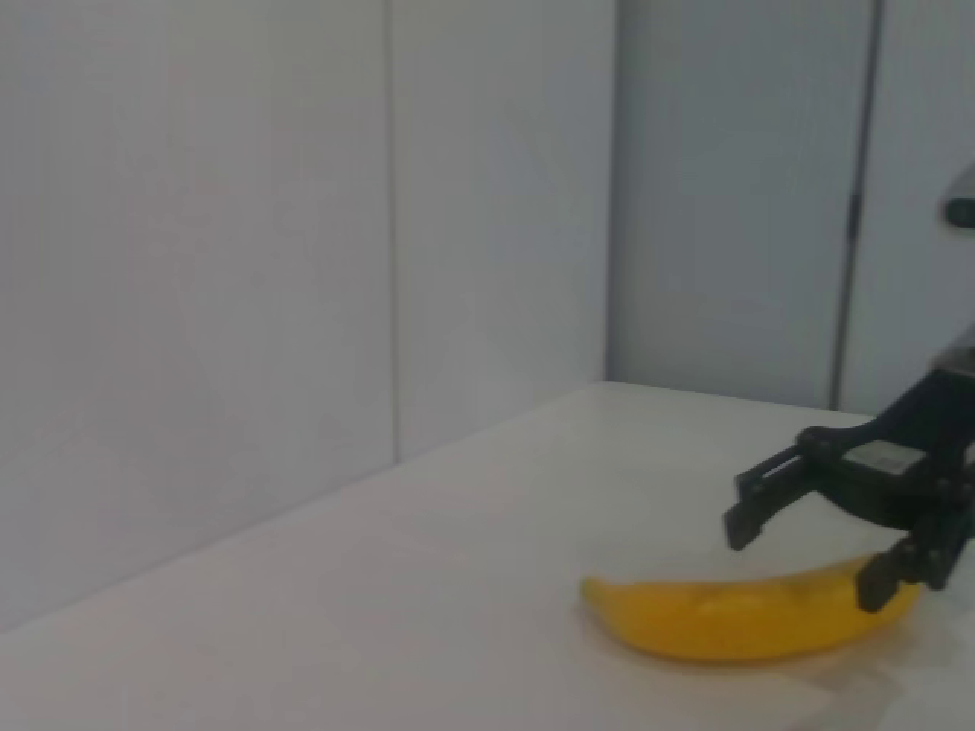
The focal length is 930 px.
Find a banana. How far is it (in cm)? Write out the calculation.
Pixel: (716, 622)
Endpoints: (603, 625), (910, 604)
Span in pixels = sqrt((910 - 603)**2 + (625 - 604)**2) = 308 px
Actual span ~ 16.4 cm
Distance = focal length * actual span / span in pixels = 930 * 16.4 / 308 = 49.5 cm
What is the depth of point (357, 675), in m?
0.443
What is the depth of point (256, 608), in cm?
51.0
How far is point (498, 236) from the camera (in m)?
0.822
